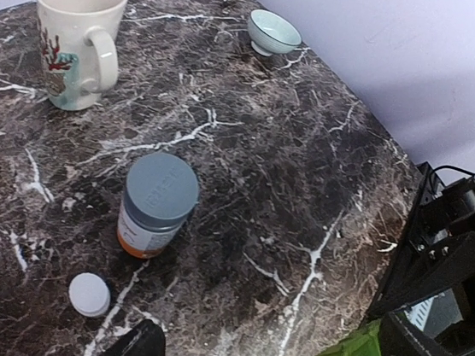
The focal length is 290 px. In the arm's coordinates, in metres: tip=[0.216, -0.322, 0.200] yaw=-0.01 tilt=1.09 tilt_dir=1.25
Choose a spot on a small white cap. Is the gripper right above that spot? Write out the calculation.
Small white cap: at (88, 290)
Where the gripper would land: (166, 341)
Offset right in the picture ≈ -0.072 m
Offset up in the picture ≈ 0.024 m
Picture right, in the arm's axes = (cos(yaw), sin(yaw)) = (cos(-0.01), sin(-0.01)) = (1.000, -0.010)
Picture up, in the arm's axes = (-sin(yaw), cos(yaw)) = (0.010, 1.000)
Move = offset right * picture right + offset up * picture up = -0.072 * (1.000, -0.010) + 0.024 * (0.010, 1.000) = (-0.072, 0.025) m
Target = tip + move = (0.216, -0.322) + (-0.072, 0.025) = (0.144, -0.297) m
Length of the move = sqrt((-0.072)^2 + 0.025^2) = 0.076 m
Lined up (within 0.02 m)? 0.076 >= 0.02, so no
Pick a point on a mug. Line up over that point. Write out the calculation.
Mug: at (80, 6)
Where the gripper would land: (166, 341)
Offset right in the picture ≈ -0.181 m
Offset up in the picture ≈ 0.275 m
Picture right, in the arm's axes = (cos(yaw), sin(yaw)) = (cos(-0.01), sin(-0.01)) = (1.000, -0.010)
Picture up, in the arm's axes = (-sin(yaw), cos(yaw)) = (0.010, 1.000)
Move = offset right * picture right + offset up * picture up = -0.181 * (1.000, -0.010) + 0.275 * (0.010, 1.000) = (-0.178, 0.277) m
Target = tip + move = (0.216, -0.322) + (-0.178, 0.277) = (0.038, -0.045) m
Length of the move = sqrt((-0.178)^2 + 0.277^2) = 0.329 m
Lined up to begin with (within 0.02 m)? 0.329 >= 0.02, so no
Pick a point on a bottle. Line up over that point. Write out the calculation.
Bottle: at (162, 187)
Where the gripper would land: (166, 341)
Offset right in the picture ≈ -0.036 m
Offset up in the picture ≈ 0.095 m
Picture right, in the arm's axes = (cos(yaw), sin(yaw)) = (cos(-0.01), sin(-0.01)) = (1.000, -0.010)
Picture up, in the arm's axes = (-sin(yaw), cos(yaw)) = (0.010, 1.000)
Move = offset right * picture right + offset up * picture up = -0.036 * (1.000, -0.010) + 0.095 * (0.010, 1.000) = (-0.035, 0.095) m
Target = tip + move = (0.216, -0.322) + (-0.035, 0.095) = (0.181, -0.227) m
Length of the move = sqrt((-0.035)^2 + 0.095^2) = 0.101 m
Lined up to begin with (within 0.02 m)? 0.101 >= 0.02, so no
